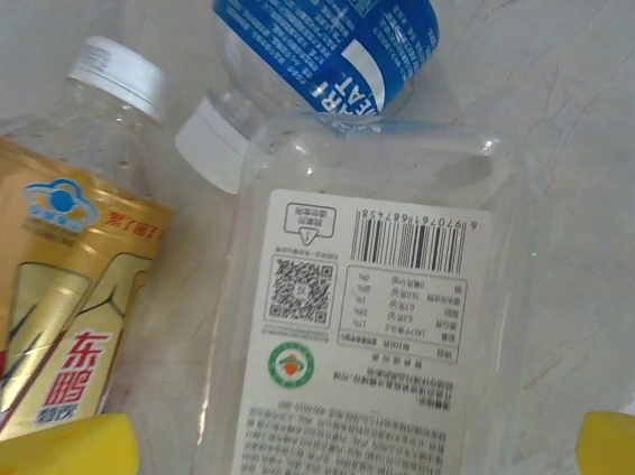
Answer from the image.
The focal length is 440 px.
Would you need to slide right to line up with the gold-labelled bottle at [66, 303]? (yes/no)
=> no
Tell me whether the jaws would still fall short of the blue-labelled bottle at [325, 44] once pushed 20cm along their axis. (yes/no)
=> no
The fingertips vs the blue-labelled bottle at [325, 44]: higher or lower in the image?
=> lower
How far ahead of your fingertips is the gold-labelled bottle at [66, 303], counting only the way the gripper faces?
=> 4.8cm
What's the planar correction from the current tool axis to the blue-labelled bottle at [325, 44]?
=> 0.8cm to the left, 7.6cm up
